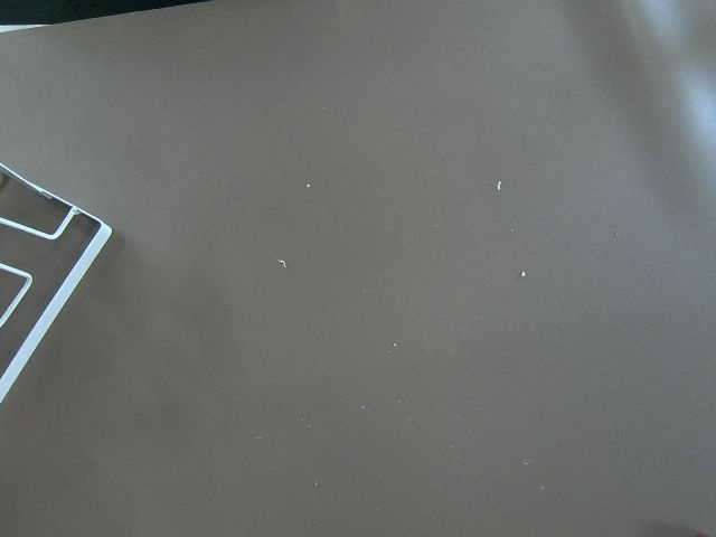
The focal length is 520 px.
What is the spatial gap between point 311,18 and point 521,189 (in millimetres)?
222

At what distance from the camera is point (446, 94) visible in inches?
16.44

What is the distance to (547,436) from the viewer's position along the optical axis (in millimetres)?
360

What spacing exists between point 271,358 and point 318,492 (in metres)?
0.095

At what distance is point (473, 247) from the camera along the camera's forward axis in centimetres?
38.9

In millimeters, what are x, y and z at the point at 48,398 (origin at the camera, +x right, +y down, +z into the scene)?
(-212, 87, 354)

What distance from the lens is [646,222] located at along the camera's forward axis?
1.307ft

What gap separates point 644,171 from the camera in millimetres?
408

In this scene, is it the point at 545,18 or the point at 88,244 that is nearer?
the point at 88,244

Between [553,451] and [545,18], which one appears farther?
[545,18]

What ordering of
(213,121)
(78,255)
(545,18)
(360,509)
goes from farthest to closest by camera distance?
1. (545,18)
2. (213,121)
3. (78,255)
4. (360,509)

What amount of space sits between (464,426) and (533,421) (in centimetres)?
4.8

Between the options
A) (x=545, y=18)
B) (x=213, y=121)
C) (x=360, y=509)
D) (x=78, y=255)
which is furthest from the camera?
(x=545, y=18)

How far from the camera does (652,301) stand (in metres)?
0.384

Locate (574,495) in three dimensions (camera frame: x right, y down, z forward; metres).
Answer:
(0.146, 0.151, 0.352)

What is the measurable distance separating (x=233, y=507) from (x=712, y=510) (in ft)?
1.064

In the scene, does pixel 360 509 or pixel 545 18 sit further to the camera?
pixel 545 18

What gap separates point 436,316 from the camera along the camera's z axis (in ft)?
1.234

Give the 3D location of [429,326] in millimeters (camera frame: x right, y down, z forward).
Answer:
(51, 39, 374)

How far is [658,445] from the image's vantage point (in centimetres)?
36.1

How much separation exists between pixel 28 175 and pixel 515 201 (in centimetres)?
36.9

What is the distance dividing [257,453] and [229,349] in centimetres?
7.3

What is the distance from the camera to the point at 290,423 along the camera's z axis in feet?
1.166
